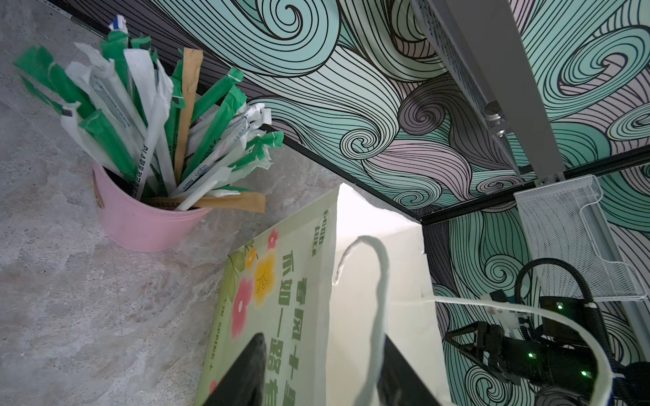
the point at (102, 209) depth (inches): 8.8
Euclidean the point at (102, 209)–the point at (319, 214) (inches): 8.6
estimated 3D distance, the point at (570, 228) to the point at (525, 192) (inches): 4.8
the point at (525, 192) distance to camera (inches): 25.2
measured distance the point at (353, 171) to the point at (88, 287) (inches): 22.5
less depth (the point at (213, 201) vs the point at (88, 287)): point at (213, 201)
